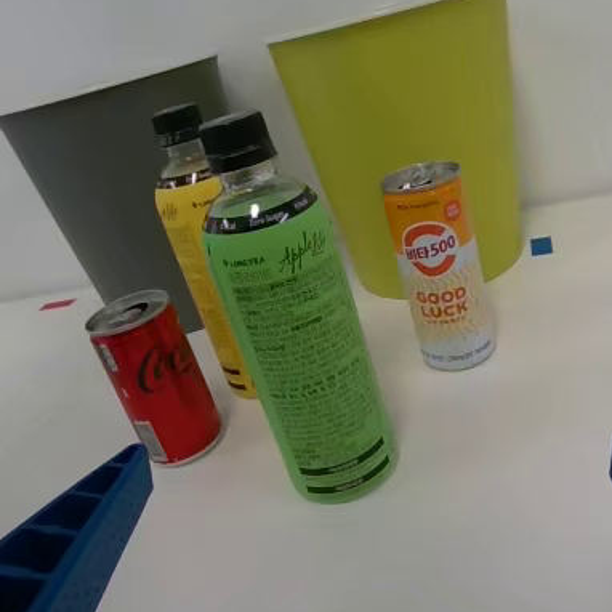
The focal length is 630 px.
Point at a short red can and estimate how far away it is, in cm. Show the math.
Location: (157, 377)
Endpoints: (120, 300), (198, 458)
Size in pixels = sqrt((198 - 120)**2 + (458 - 300)**2) = 176 px
Physical size ~ 11.4 cm
Distance from the camera = focal length * physical size / size in pixels = 630 * 11.4 / 176 = 40.8 cm
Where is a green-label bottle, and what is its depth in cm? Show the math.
Location: (297, 329)
Endpoints: (231, 325), (351, 290)
Size in pixels = sqrt((351 - 231)**2 + (325 - 290)**2) = 125 px
Physical size ~ 6.1 cm
Distance from the camera = focal length * physical size / size in pixels = 630 * 6.1 / 125 = 30.7 cm
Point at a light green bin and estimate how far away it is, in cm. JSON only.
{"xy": [407, 130], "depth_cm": 46.7}
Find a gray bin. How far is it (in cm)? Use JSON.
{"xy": [111, 159], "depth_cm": 50.4}
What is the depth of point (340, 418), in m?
0.318
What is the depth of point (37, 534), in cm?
11.3
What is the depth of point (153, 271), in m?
0.551
